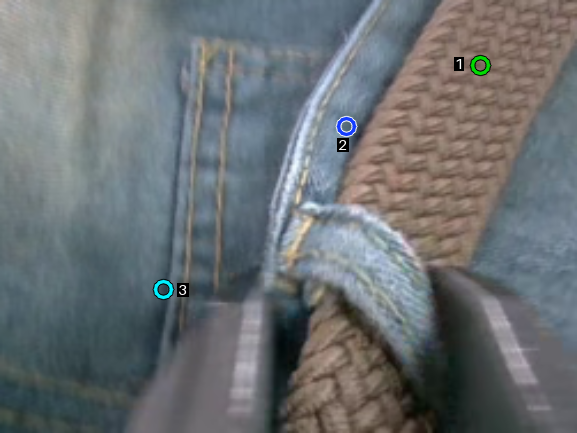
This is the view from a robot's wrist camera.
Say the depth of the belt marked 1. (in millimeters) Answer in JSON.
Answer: {"estimate_mm": 110}
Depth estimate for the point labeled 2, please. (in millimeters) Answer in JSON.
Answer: {"estimate_mm": 105}
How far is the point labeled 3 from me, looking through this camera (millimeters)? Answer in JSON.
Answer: {"estimate_mm": 104}
